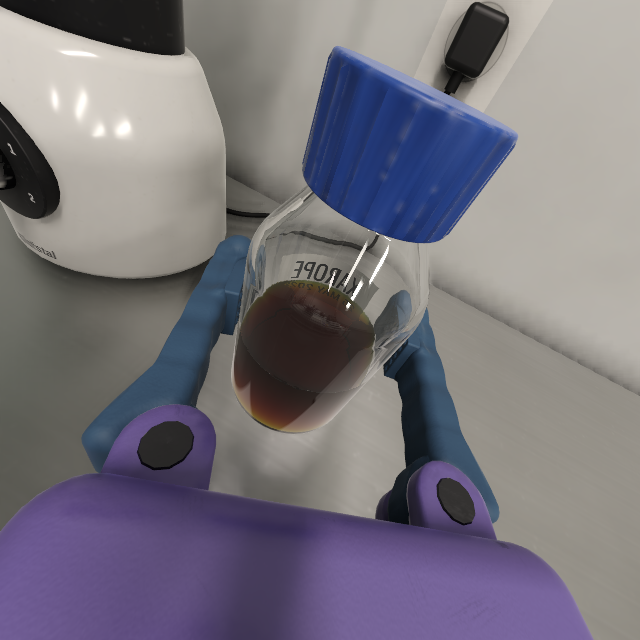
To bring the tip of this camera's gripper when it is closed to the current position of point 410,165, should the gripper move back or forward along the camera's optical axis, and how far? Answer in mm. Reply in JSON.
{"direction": "back", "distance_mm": 81}

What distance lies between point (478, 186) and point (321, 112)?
4.0 centimetres

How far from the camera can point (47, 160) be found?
153mm

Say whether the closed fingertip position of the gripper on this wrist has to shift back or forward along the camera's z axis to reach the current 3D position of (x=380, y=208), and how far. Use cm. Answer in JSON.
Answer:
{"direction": "back", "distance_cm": 7.4}

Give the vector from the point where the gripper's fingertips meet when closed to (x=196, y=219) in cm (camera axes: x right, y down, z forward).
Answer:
(-10.4, -6.8, 8.5)

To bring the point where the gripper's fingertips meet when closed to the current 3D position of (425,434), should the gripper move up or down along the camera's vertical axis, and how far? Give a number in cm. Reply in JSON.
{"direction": "down", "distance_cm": 4.9}

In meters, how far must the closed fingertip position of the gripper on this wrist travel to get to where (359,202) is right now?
0.075

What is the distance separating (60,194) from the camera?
16.6 centimetres

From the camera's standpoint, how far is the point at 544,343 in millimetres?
384

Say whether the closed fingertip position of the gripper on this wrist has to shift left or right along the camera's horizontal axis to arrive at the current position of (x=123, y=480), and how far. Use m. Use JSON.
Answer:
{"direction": "left", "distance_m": 0.030}

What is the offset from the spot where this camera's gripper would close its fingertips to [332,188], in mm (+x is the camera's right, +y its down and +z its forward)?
(1, -16, -72)

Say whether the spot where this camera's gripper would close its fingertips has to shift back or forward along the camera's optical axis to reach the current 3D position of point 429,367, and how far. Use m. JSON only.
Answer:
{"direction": "back", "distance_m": 0.035}

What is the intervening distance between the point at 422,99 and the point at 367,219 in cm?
2.3

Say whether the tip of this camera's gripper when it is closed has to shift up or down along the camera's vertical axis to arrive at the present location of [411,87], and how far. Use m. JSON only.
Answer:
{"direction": "up", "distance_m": 0.026}

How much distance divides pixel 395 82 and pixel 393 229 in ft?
0.087

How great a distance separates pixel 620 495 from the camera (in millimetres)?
245

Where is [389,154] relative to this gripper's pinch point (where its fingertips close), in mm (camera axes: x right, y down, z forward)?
(12, -18, -82)

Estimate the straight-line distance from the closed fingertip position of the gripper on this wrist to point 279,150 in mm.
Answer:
322

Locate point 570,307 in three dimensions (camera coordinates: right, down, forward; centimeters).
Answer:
(32.1, -1.6, 34.2)

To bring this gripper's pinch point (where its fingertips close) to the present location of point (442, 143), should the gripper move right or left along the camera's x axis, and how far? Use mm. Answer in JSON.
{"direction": "right", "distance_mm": 21}
